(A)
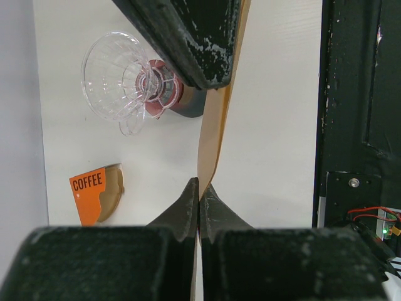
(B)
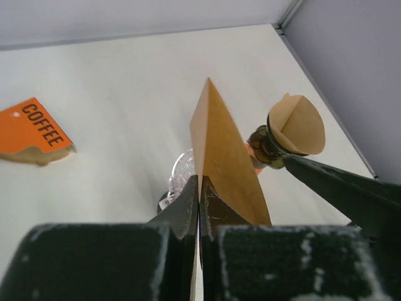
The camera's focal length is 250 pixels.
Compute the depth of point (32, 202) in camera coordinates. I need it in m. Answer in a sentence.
I'd estimate 0.45m.
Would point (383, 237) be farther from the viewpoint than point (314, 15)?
nope
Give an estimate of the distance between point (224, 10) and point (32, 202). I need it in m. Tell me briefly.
Close to 0.73m.
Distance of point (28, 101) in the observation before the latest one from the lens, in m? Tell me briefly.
Approximately 0.66m.
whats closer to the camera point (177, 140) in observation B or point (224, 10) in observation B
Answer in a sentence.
The closer one is point (177, 140) in observation B.
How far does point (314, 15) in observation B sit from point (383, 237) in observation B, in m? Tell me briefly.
Estimated: 0.93m.
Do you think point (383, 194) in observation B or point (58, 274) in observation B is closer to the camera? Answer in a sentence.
It's point (58, 274) in observation B.
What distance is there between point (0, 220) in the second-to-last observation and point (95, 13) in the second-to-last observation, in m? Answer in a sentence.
My estimate is 0.57m.
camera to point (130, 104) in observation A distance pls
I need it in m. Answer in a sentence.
It's about 0.32m away.
